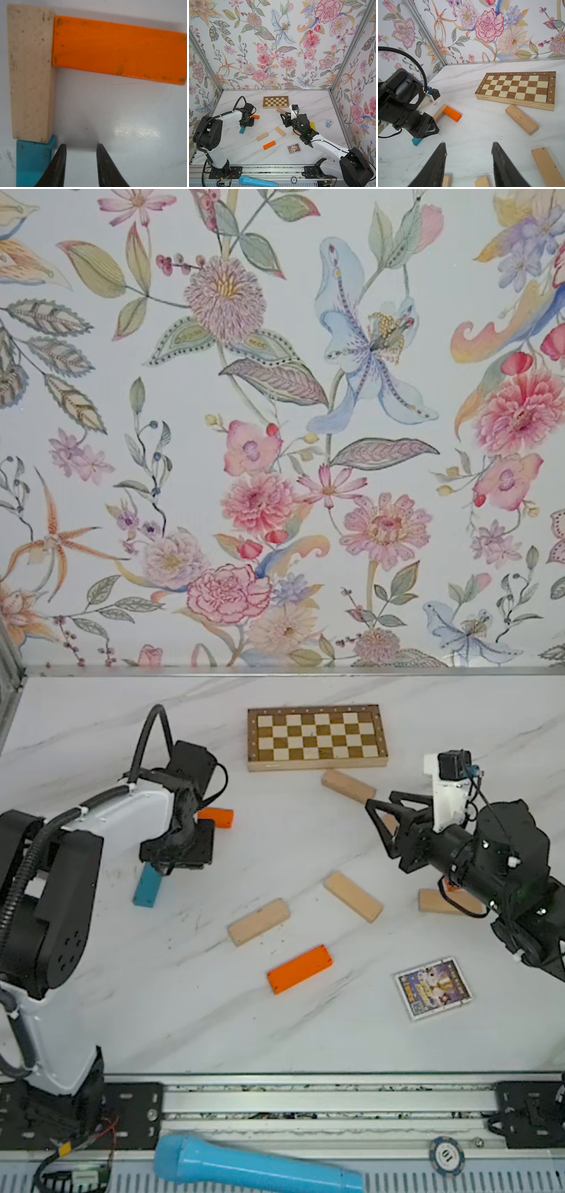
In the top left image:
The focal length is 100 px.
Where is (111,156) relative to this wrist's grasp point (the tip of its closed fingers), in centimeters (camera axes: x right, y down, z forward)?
(2.7, 0.8, 0.8)

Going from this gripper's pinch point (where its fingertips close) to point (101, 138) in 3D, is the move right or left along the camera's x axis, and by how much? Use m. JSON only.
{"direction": "right", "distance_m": 0.018}

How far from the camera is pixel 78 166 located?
104 mm

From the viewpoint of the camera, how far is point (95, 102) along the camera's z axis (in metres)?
0.089

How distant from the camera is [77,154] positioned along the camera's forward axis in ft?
0.331

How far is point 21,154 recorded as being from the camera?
0.266 feet

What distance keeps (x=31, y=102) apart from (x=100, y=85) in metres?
0.053

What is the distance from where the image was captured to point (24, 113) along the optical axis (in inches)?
2.89

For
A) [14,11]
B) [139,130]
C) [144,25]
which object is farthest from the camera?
[139,130]

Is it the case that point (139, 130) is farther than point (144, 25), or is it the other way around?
point (139, 130)

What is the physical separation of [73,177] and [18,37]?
0.125 m

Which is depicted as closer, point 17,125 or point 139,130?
point 17,125

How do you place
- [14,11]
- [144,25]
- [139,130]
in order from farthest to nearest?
1. [139,130]
2. [144,25]
3. [14,11]

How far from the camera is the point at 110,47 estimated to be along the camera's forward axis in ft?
0.218

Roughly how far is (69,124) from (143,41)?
0.265ft

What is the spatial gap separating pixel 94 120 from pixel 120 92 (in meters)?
0.032

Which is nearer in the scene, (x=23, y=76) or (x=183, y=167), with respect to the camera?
(x=23, y=76)

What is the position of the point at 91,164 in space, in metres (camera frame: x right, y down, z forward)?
(-0.003, 0.064, 0.104)

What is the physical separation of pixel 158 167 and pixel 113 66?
10.4 cm

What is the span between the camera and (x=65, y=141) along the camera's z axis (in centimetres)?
9.7

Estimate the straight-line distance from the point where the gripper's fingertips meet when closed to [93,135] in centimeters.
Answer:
1.7

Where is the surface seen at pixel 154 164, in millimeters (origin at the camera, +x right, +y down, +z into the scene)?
(57, 62, 108)

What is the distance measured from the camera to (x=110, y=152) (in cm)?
10.2

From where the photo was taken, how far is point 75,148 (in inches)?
3.90

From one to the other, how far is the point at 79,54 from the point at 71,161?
94 mm

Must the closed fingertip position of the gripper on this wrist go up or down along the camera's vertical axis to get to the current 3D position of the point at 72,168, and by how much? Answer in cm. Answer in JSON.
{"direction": "down", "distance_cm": 2.2}

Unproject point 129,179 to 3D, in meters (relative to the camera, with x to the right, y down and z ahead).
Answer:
(0.035, 0.080, 0.111)
